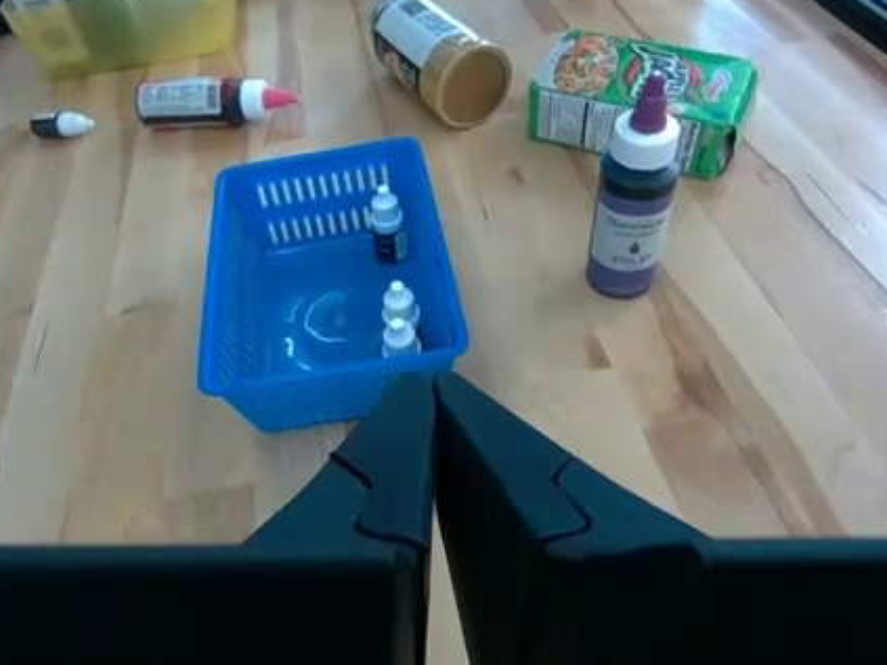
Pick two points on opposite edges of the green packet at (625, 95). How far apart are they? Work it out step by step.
Actual size ≈ 12.3 cm
Edge pixels: (535, 75), (741, 122)
Size in the image = √((741 - 535)² + (122 - 75)²) = 211 px
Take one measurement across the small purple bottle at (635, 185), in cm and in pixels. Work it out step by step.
Actual size ≈ 3.2 cm
Edge pixels: (601, 180), (674, 191)
Size in the image = √((674 - 601)² + (191 - 180)²) = 74 px
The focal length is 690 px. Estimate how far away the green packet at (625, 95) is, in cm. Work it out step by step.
Depth = focal length × actual size / size in the image = 690 × 12.3 / 211 = 40.2 cm
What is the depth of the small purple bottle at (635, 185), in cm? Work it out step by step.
Depth = focal length × actual size / size in the image = 690 × 3.2 / 74 = 29.8 cm
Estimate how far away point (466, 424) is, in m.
0.084
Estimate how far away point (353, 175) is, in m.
0.383
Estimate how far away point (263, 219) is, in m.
0.395
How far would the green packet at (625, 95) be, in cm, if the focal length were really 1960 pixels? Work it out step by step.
Depth = focal length × actual size / size in the image = 1960 × 12.3 / 211 = 114.3 cm
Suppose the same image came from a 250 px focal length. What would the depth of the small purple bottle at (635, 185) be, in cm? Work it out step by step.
Depth = focal length × actual size / size in the image = 250 × 3.2 / 74 = 10.8 cm
